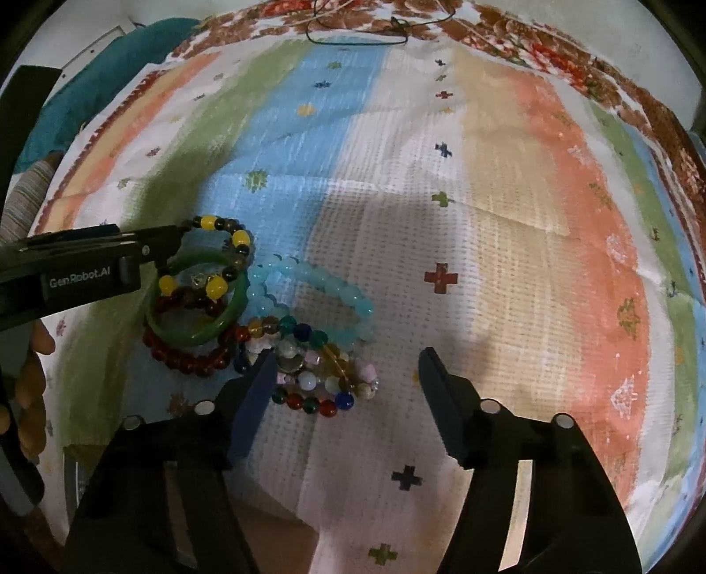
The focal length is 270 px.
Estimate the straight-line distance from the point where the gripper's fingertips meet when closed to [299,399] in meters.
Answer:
0.037

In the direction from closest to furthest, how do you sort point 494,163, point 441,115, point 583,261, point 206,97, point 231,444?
1. point 231,444
2. point 583,261
3. point 494,163
4. point 441,115
5. point 206,97

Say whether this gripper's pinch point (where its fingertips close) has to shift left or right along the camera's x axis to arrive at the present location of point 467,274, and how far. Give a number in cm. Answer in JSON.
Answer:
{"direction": "right", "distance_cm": 6.8}

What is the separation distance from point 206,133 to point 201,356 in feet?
0.773

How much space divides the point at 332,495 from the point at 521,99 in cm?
45.6

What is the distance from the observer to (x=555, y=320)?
0.464ft

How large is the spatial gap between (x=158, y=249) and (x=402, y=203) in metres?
0.153

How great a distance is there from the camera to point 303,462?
12.2cm

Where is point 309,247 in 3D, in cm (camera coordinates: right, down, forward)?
(-2.6, -2.6, 16.7)

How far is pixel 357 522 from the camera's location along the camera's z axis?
4.19 inches

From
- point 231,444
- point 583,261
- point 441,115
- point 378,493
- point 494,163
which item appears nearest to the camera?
point 231,444

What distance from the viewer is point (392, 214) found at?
17.2 cm

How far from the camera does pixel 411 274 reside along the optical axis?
0.156 m

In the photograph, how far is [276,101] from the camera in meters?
0.241

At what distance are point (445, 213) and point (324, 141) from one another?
0.117m

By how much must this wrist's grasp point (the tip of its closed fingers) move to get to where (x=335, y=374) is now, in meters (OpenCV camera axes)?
(-0.010, 0.007, 0.004)

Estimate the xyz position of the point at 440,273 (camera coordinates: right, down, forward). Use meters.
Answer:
(0.052, -0.009, 0.155)

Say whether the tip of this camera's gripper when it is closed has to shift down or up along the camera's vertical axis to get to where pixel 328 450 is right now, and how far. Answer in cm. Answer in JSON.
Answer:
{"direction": "down", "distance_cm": 4.8}

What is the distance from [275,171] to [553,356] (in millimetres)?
239

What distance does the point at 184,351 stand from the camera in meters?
0.146

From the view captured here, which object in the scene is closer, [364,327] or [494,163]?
[364,327]

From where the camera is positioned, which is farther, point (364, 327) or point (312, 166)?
point (312, 166)

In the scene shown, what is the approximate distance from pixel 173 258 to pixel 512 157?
0.972 feet

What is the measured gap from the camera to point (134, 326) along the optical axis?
152 mm

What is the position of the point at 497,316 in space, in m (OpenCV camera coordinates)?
(0.085, 0.016, 0.144)

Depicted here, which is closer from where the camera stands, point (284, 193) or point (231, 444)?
point (231, 444)

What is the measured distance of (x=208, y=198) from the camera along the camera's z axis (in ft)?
0.627
